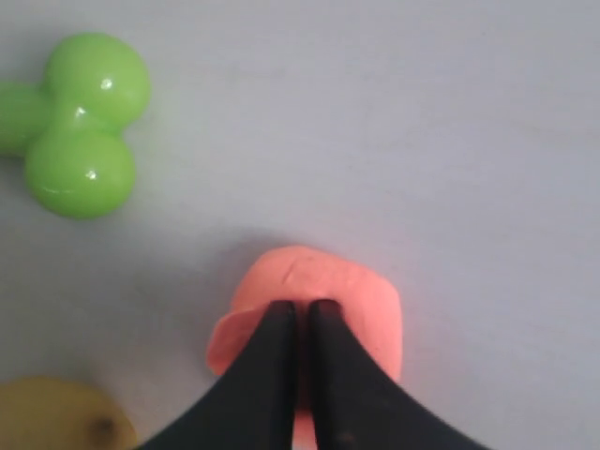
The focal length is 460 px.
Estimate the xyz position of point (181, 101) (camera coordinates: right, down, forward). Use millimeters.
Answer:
(-40, -36, 158)

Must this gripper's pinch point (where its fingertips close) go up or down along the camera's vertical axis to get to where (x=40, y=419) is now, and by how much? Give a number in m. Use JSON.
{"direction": "down", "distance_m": 0.019}

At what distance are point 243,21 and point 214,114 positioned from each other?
0.033 meters

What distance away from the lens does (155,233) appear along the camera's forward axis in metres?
0.157

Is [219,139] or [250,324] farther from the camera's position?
[219,139]

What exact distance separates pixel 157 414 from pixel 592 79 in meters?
0.165

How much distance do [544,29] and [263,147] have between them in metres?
0.088

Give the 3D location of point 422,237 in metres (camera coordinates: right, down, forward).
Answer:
(0.036, 0.009, 0.135)

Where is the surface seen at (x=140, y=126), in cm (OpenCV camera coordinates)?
(-5.5, -2.8, 16.2)

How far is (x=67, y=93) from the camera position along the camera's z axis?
13.9 cm

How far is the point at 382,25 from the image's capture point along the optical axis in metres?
0.143

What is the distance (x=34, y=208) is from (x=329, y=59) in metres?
0.119

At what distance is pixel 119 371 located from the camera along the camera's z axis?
157 mm

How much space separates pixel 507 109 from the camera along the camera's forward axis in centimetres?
13.2

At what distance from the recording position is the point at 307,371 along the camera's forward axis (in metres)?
0.113

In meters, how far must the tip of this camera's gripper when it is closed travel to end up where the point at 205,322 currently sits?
0.044

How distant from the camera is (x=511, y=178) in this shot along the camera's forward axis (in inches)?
5.13

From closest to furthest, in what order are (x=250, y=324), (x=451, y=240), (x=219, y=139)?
(x=250, y=324) → (x=451, y=240) → (x=219, y=139)

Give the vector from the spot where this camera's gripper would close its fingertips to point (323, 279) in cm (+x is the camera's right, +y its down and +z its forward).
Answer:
(0.5, -1.5, -0.3)

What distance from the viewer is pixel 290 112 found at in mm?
148

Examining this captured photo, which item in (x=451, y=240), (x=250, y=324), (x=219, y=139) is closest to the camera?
(x=250, y=324)

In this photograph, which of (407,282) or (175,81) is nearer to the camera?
(407,282)

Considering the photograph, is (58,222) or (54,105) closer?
(54,105)

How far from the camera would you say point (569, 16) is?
13.1 cm

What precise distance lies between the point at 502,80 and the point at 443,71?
0.016 m

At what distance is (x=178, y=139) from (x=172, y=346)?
69 millimetres

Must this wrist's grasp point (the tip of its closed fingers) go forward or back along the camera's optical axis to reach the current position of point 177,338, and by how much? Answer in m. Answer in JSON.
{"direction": "forward", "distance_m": 0.032}
